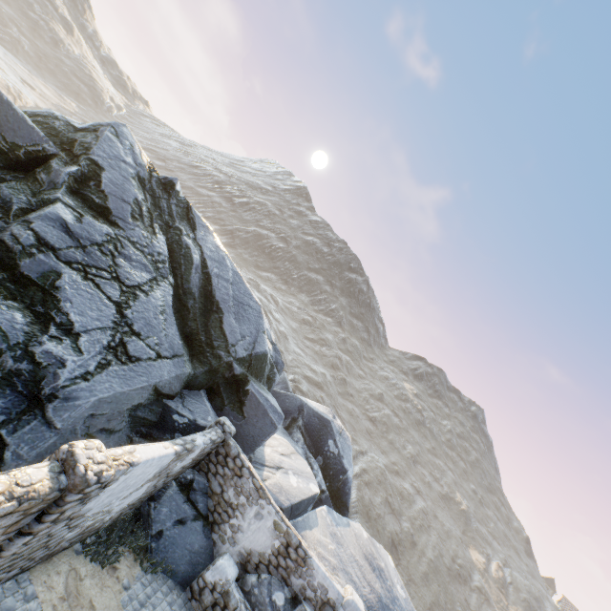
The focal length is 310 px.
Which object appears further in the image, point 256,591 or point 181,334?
point 181,334

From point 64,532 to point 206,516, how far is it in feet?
15.6

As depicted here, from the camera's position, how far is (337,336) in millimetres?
75250

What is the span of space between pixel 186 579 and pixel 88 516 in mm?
4584

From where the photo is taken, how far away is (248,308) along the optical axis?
48.9 ft

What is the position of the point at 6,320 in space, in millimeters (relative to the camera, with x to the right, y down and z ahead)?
(-6820, 337, 6961)

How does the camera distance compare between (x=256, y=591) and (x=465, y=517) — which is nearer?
(x=256, y=591)

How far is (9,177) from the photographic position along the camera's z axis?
10.3m

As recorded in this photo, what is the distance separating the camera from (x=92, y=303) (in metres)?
8.34

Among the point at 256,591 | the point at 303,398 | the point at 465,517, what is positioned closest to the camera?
the point at 256,591

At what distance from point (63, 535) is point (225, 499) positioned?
4.78 meters

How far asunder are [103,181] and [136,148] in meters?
3.13

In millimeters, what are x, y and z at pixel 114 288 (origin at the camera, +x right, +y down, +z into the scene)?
(-5698, -497, 9094)

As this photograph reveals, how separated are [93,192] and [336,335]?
6769cm

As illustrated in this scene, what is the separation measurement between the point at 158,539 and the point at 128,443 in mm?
2940

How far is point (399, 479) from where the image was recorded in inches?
1800

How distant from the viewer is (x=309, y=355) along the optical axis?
177 feet

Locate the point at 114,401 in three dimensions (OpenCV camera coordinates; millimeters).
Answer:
(-4983, 2498, 7953)

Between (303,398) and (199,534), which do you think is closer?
(199,534)

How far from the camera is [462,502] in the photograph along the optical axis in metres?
57.5

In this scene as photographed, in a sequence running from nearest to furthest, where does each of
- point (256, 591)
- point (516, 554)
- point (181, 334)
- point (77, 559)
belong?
point (77, 559) < point (256, 591) < point (181, 334) < point (516, 554)

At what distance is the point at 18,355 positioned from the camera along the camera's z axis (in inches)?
270

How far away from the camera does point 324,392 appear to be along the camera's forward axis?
43.9 m
